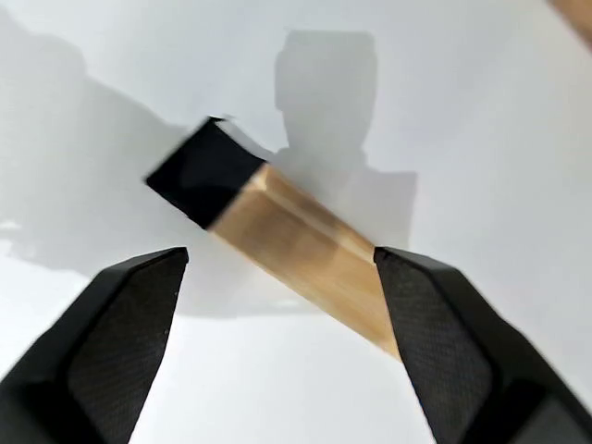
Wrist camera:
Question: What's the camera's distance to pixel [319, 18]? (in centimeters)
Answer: Depth: 13.4 centimeters.

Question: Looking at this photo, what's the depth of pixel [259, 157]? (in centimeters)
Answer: Its depth is about 13.4 centimeters.

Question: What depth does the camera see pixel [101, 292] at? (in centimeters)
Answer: Roughly 6.5 centimeters from the viewpoint.

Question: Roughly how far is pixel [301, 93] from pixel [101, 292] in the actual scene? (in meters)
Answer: About 0.120 meters, straight-line.

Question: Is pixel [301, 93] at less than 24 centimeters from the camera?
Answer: Yes

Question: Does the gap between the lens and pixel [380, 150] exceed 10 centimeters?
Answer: Yes

